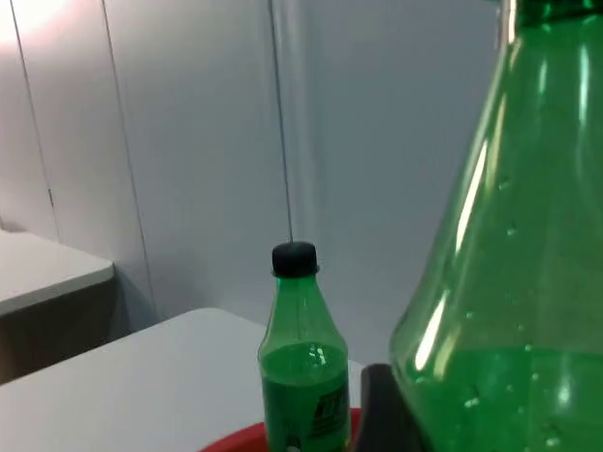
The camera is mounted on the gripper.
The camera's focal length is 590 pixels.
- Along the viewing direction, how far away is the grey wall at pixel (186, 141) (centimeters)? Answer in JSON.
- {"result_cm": 87.8}
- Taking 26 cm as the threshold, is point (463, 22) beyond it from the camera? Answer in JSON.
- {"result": true}
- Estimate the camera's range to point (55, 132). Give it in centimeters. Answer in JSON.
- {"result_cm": 122.0}
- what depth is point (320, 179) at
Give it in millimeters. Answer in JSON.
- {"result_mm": 689}
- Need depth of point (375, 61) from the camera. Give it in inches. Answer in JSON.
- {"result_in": 23.5}
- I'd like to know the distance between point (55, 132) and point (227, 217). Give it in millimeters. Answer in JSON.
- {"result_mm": 572}
